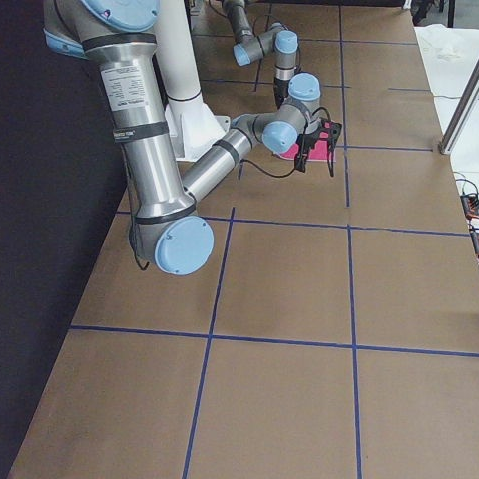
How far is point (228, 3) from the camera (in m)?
1.508
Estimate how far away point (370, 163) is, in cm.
141.2
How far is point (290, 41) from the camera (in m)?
1.270
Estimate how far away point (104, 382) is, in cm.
95.5
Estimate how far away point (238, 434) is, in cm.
88.9
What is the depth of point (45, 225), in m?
1.020
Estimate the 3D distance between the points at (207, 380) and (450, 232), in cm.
89.4
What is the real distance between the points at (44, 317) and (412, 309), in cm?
106.8
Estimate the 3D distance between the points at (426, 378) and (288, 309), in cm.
40.4
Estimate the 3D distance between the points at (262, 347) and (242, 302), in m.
0.147
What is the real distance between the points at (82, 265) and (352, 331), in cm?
91.7
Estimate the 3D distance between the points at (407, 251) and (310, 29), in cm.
145.2
